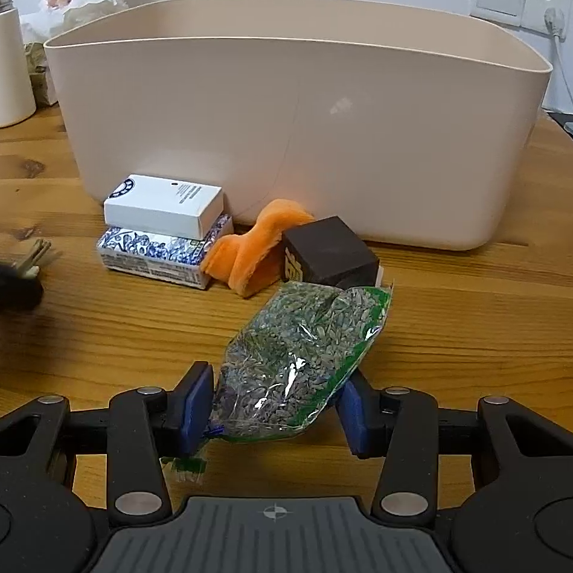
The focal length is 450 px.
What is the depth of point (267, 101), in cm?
20.6
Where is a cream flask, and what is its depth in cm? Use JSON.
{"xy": [0, 68], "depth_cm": 40.4}
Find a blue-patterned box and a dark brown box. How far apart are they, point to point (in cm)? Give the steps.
Blue-patterned box: pixel (151, 254), depth ~ 22.9 cm
Dark brown box: pixel (329, 258), depth ~ 20.7 cm
Difference in the image plane ~ 8.9 cm
Depth difference = 22.9 - 20.7 = 2.2 cm
Straight-line distance = sqrt(difference in the image plane**2 + depth difference**2) = sqrt(8.9**2 + 2.2**2) = 9.2 cm
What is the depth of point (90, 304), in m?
0.229
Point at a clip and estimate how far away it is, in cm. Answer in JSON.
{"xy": [33, 258], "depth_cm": 25.3}
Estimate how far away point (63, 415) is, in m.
0.082
